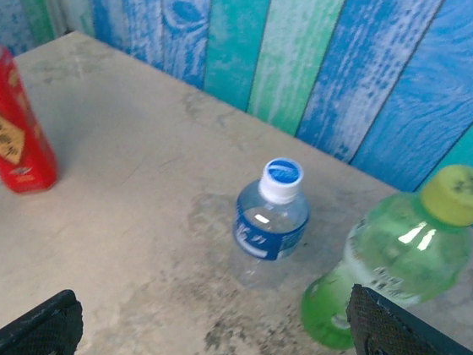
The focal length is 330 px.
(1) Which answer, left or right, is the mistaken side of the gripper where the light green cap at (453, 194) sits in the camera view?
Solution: left
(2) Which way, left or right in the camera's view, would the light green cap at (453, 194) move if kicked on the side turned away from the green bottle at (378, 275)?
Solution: left
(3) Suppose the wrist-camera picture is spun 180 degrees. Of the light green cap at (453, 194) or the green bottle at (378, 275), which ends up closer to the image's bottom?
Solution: the light green cap
